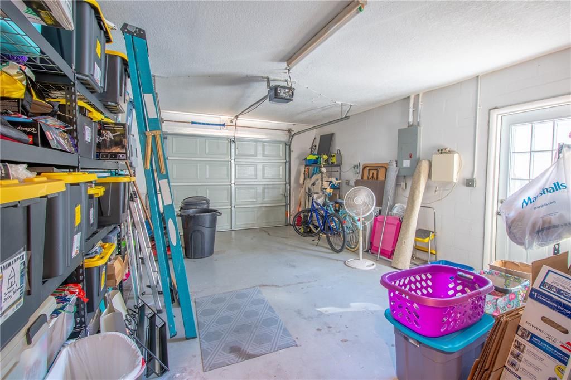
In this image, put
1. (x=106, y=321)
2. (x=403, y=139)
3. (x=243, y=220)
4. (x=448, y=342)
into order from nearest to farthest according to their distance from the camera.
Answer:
1. (x=448, y=342)
2. (x=106, y=321)
3. (x=403, y=139)
4. (x=243, y=220)

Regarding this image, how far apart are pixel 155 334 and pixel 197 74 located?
281 centimetres

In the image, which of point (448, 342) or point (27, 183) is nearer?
point (27, 183)

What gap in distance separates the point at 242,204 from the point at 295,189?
147 cm

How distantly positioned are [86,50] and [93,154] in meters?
0.54

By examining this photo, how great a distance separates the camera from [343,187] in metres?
5.50

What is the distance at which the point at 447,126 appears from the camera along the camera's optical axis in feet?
11.1

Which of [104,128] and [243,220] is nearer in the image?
[104,128]

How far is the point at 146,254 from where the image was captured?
2.21 metres

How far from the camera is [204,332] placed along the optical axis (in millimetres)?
2076

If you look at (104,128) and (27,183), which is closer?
(27,183)

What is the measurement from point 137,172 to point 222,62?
8.49 feet

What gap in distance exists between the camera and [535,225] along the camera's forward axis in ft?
5.25

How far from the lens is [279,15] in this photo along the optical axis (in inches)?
75.5

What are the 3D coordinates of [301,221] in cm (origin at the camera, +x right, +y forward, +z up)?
(34, 540, -68)

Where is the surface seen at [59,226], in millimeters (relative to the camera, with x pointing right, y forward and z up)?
(-810, 891, -131)

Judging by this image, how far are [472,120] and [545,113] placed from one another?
0.64m

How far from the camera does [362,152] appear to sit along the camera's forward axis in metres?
4.95

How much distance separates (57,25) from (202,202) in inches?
139

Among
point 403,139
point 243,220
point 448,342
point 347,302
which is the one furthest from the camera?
point 243,220

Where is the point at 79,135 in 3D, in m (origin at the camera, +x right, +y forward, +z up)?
(-1.00, 1.21, 0.27)

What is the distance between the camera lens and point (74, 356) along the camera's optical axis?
1.03m

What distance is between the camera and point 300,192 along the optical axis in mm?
6230
